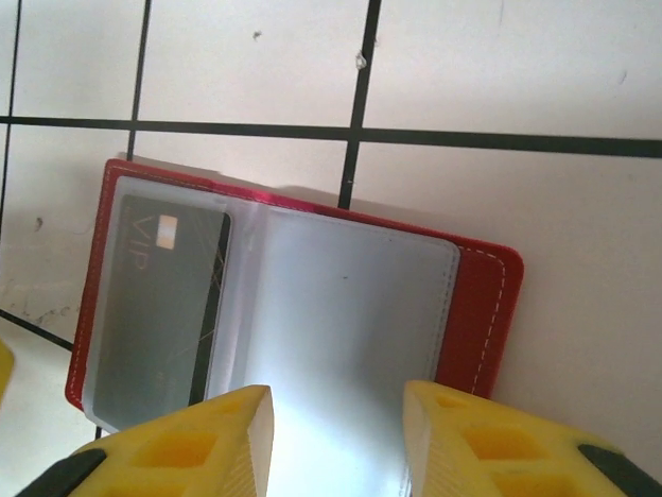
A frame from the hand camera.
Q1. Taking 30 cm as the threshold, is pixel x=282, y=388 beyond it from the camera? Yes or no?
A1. no

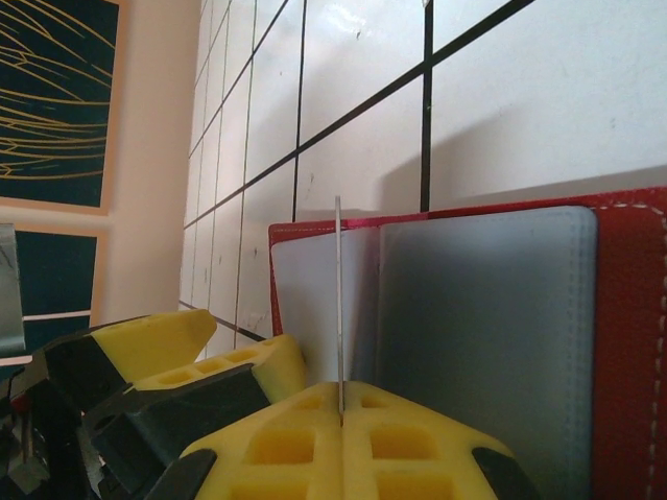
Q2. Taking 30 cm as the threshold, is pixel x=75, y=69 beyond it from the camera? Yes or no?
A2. yes

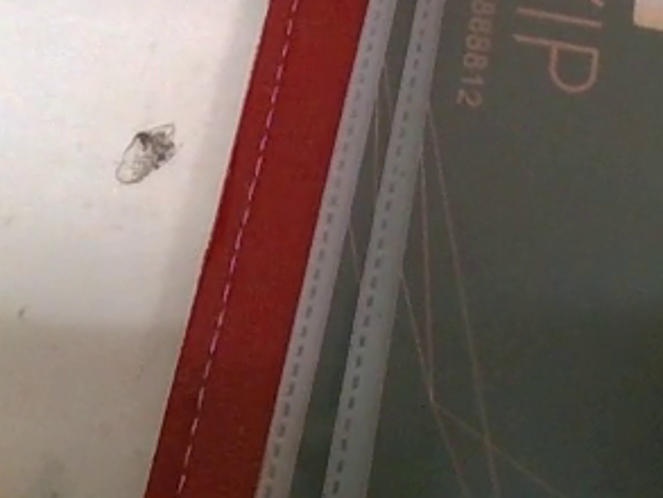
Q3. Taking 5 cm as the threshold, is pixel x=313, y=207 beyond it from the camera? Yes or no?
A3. yes

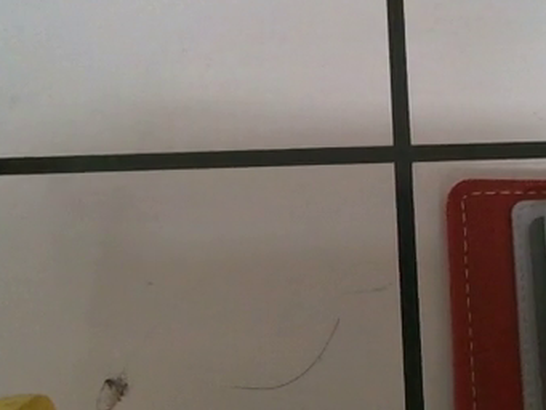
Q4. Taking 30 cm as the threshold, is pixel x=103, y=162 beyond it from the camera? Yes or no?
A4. no

